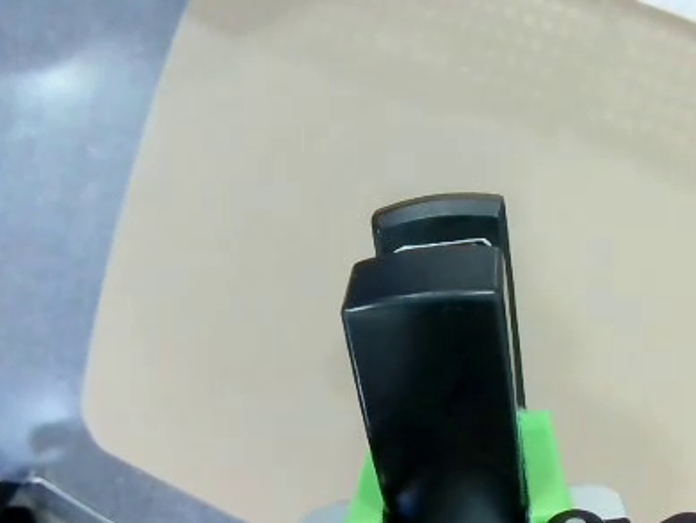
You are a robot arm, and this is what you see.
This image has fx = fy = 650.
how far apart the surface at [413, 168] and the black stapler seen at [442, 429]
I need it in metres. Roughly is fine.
Roughly 0.31 m in a straight line.
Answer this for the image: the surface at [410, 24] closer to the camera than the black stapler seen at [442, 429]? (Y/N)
N.
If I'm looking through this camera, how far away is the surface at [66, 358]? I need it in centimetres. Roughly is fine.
The depth is 158 cm.
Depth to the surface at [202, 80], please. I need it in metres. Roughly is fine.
I'd estimate 0.44 m.
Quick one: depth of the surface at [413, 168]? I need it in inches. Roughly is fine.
I'd say 16 in.
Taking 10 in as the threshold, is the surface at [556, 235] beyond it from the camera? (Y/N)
Y.
